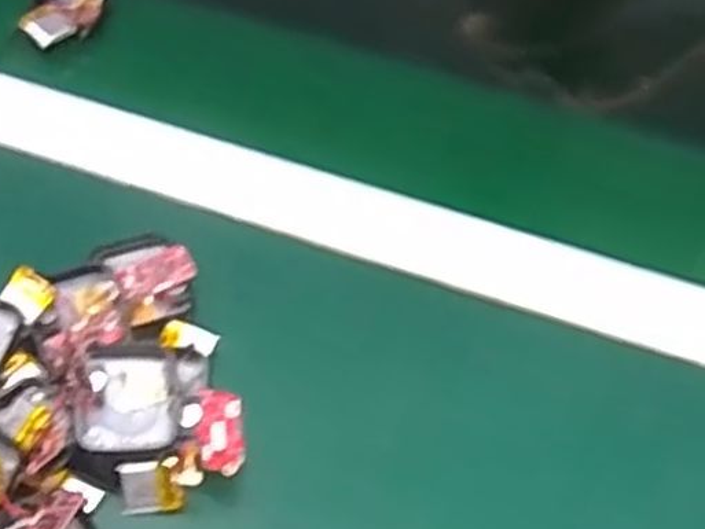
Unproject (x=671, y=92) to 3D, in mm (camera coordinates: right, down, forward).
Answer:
(336, -180, 1141)

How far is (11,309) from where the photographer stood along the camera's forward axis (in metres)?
0.35

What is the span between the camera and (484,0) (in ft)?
3.67

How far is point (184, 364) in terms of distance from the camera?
1.149ft

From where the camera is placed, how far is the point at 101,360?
0.34 meters

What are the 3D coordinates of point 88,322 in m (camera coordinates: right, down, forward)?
(-0.103, 0.022, 0.363)

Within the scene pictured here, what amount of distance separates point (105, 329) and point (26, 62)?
183 mm

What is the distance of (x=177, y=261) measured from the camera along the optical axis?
38.7 centimetres

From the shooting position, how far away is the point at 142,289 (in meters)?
0.38

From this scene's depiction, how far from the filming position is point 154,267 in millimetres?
384

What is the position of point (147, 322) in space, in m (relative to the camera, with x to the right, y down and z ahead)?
(-0.083, 0.023, 0.377)

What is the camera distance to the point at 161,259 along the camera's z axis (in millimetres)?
384

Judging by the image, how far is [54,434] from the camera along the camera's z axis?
0.33 metres

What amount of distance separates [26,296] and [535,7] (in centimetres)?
88.0
